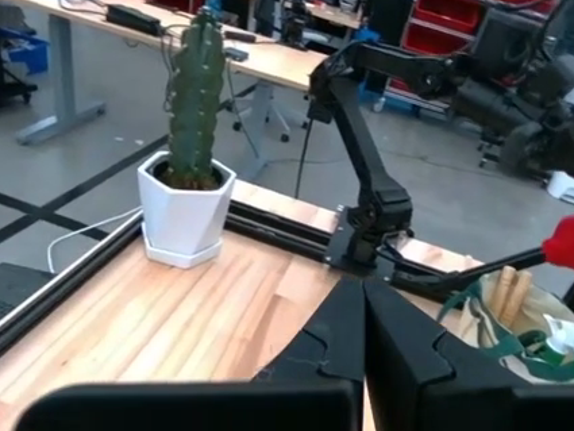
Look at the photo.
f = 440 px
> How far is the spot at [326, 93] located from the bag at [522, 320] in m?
Close to 0.481 m.
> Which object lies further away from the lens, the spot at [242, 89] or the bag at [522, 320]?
Probably the spot at [242, 89].
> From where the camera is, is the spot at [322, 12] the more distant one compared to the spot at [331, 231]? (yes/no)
Yes.
